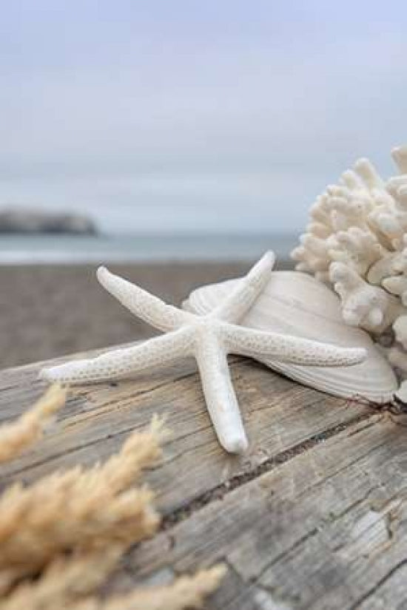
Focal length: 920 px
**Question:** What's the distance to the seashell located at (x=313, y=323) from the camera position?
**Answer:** 0.428 m

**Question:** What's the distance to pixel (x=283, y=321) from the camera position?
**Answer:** 0.426 m

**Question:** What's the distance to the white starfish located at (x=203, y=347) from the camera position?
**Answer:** 0.394 m

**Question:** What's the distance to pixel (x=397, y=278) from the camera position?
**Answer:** 0.417 m

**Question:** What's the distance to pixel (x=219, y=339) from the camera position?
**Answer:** 0.400 m

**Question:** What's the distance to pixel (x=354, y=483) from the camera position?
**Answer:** 0.350 m

